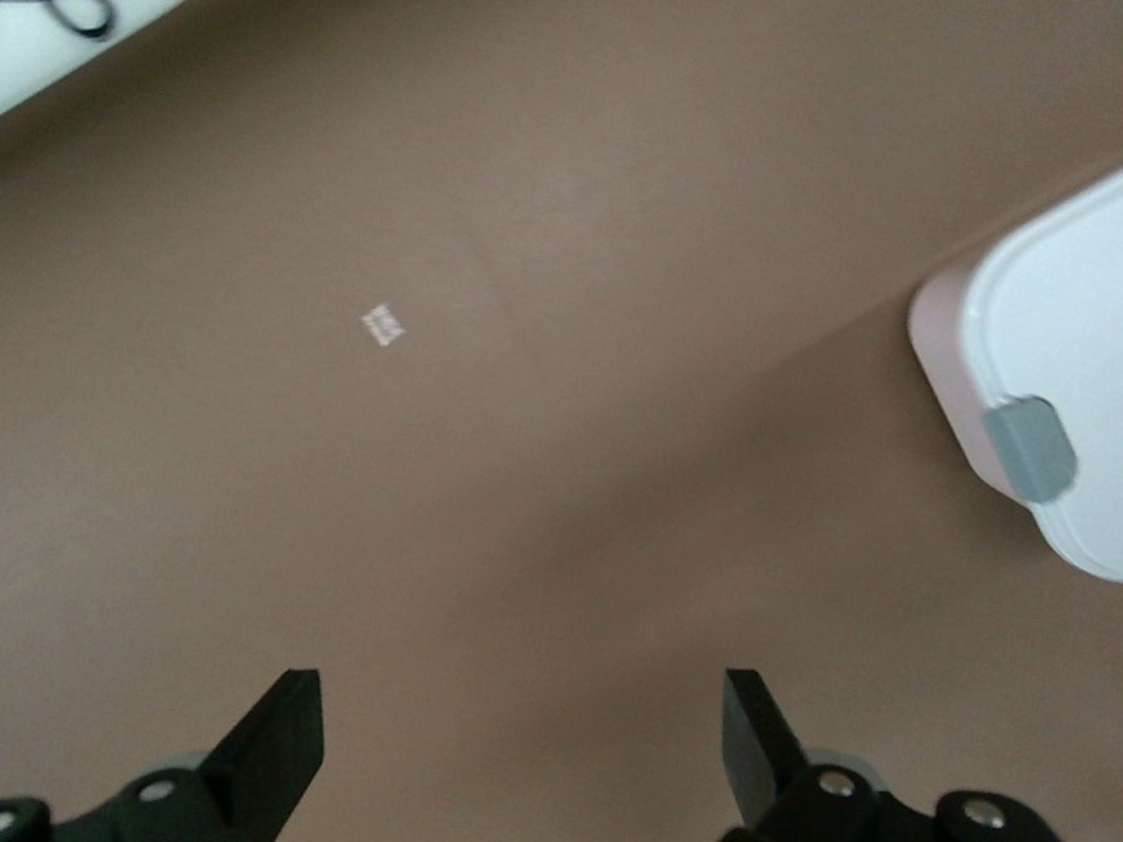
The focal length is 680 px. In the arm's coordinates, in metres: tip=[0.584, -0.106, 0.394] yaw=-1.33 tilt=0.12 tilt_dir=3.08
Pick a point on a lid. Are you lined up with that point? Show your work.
Lid: pixel (1043, 311)
Where the gripper would land: (572, 401)
Gap right in the picture ≈ 0.286 m
Gap up in the picture ≈ 0.077 m
Picture right, in the arm's axes = (cos(yaw), sin(yaw)) = (cos(-1.33), sin(-1.33)) = (0.238, -0.971)
Picture up, in the arm's axes = (-sin(yaw), cos(yaw)) = (0.971, 0.238)
Move = gap right × picture right + gap up × picture up = 0.286 × (0.238, -0.971) + 0.077 × (0.971, 0.238) = (0.143, -0.259) m
Goal = tip + move = (0.584, -0.106) + (0.143, -0.259) = (0.727, -0.365) m
Distance to move = √(0.143² + (-0.259)²) = 0.296 m
Lined up (within 0.02 m)? 0.296 ≥ 0.02, so no
